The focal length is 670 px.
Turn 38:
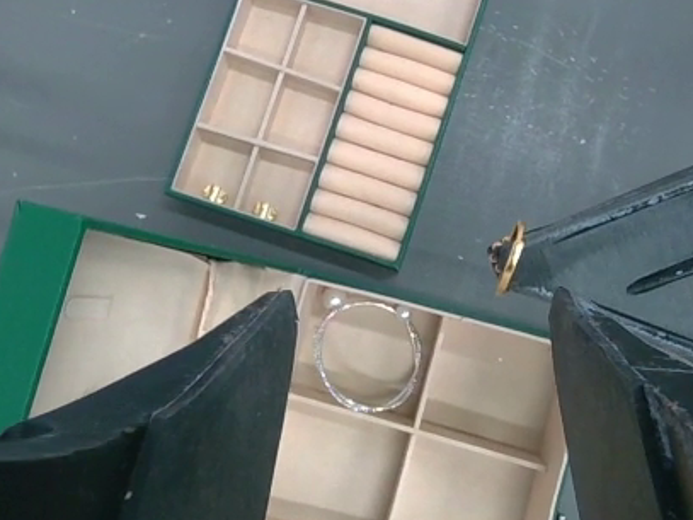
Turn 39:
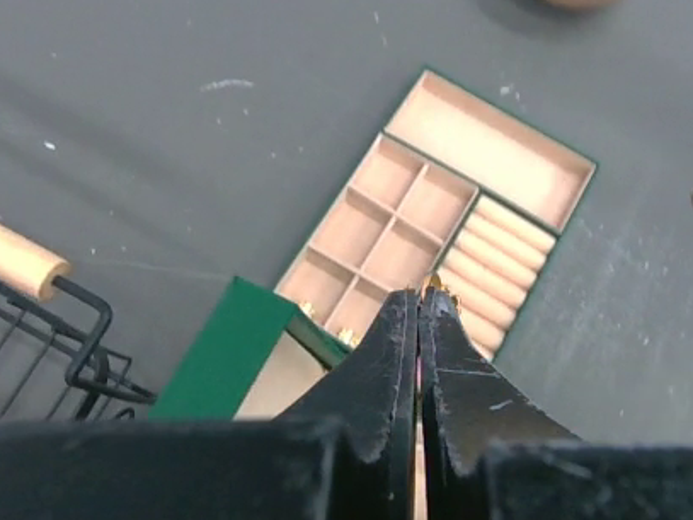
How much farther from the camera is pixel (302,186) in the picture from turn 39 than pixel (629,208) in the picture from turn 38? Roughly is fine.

0.33 metres

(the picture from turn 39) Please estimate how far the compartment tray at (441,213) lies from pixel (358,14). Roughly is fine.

0.19 metres

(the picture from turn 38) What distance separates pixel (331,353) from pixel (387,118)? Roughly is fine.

0.15 metres

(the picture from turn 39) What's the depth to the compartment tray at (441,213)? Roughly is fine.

0.48 metres

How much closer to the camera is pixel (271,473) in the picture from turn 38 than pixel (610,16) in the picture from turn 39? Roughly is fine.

0.41 metres

